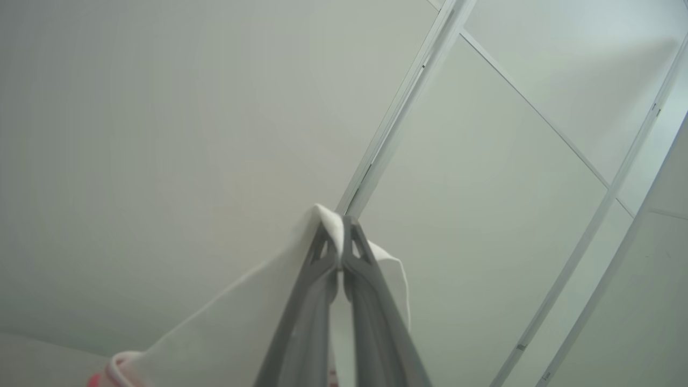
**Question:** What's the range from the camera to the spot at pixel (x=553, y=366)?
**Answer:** approx. 95.0 centimeters

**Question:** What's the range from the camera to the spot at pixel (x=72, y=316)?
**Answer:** approx. 51.7 centimeters

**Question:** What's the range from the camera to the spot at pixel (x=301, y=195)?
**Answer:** approx. 60.9 centimeters

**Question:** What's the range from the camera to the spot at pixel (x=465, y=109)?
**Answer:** approx. 70.0 centimeters

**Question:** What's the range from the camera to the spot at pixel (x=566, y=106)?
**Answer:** approx. 82.1 centimeters

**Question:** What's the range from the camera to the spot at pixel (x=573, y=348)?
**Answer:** approx. 93.9 centimeters

